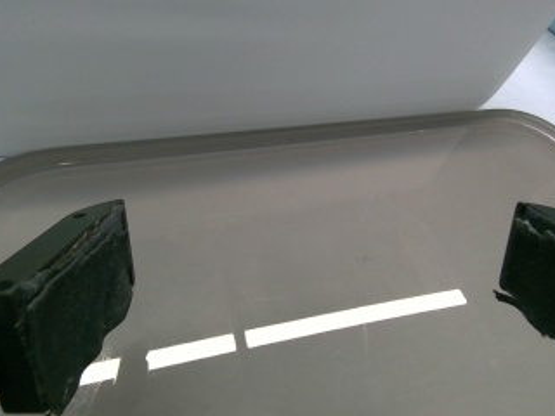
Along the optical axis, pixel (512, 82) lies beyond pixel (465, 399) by one hundred forty-six millimetres.
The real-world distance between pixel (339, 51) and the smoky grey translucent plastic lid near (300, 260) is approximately ninety millimetres.
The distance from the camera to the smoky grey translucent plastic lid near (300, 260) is one hundred forty-eight millimetres.
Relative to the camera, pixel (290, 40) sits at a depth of one hundred forty-eight millimetres.
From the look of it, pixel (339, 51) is one hundred fifty-nine millimetres from the camera.
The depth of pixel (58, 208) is one hundred forty-five millimetres.
